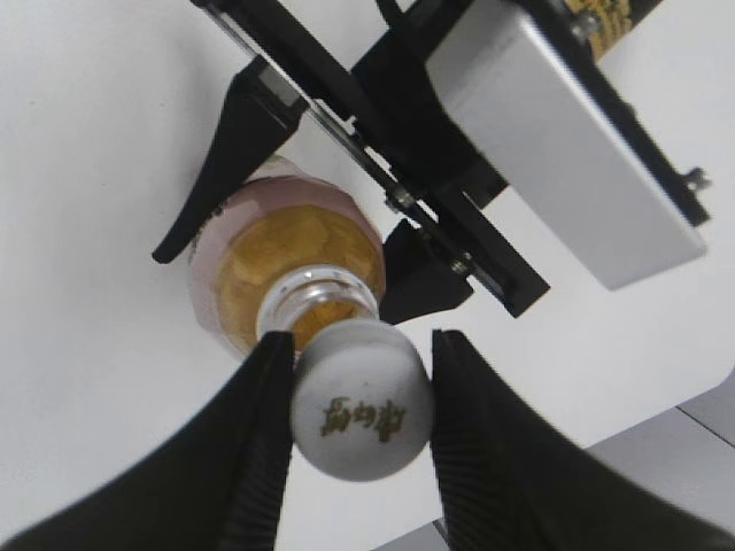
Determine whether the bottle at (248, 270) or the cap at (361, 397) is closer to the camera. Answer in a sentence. The bottle at (248, 270) and the cap at (361, 397) differ in depth, and the closer of them is the cap.
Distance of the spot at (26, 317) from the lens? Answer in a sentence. The camera's distance to the spot at (26, 317) comes out to 289mm.
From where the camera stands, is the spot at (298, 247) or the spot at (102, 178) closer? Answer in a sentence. When the spot at (298, 247) and the spot at (102, 178) are compared by distance to the camera, the closer is the spot at (298, 247).
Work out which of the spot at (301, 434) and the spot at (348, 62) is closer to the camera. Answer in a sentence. Looking at the spot at (301, 434) and the spot at (348, 62), what sits nearer the lens is the spot at (301, 434).
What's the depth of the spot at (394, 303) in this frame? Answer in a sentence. The image puts the spot at (394, 303) at a depth of 204mm.
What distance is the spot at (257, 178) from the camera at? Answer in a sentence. In camera coordinates, the spot at (257, 178) has a depth of 182mm.
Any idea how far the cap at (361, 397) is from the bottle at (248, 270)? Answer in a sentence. In the real scene, the cap at (361, 397) and the bottle at (248, 270) are separated by 61mm, point to point.
